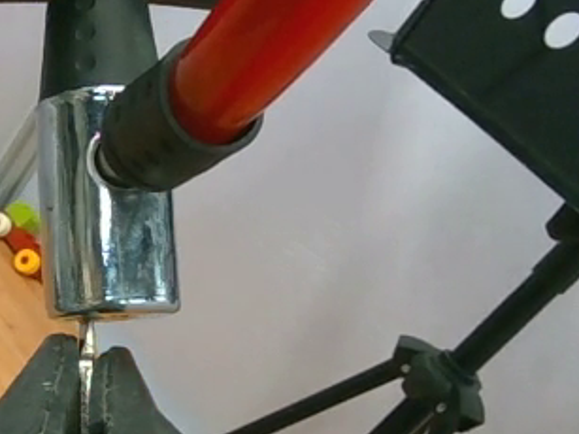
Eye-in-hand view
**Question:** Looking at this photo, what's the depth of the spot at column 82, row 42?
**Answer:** Around 13.8 centimetres.

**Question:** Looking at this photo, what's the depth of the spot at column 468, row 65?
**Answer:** Around 53.8 centimetres.

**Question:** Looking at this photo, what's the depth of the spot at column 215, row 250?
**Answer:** Around 82.3 centimetres.

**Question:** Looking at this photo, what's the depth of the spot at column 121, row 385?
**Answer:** Around 11.2 centimetres.

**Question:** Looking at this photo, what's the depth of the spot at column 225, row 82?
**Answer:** Around 10.1 centimetres.

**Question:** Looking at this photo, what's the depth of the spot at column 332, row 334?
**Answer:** Around 76.1 centimetres.

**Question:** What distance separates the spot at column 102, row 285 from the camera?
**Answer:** Around 12.8 centimetres.

